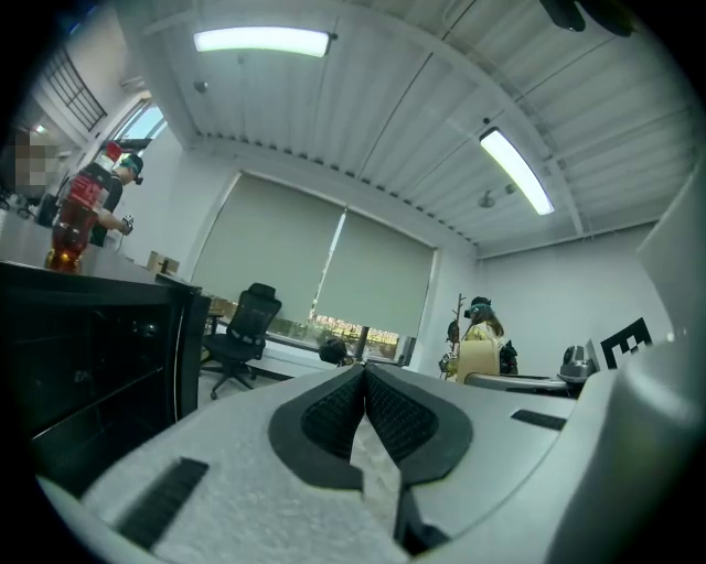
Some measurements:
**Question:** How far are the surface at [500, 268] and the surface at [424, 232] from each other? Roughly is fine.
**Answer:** 1.7 metres

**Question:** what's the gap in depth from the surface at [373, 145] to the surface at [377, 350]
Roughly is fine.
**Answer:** 0.9 metres

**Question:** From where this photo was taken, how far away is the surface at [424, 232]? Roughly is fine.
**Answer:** 2.6 metres

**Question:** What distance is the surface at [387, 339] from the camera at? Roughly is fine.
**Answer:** 2.6 metres

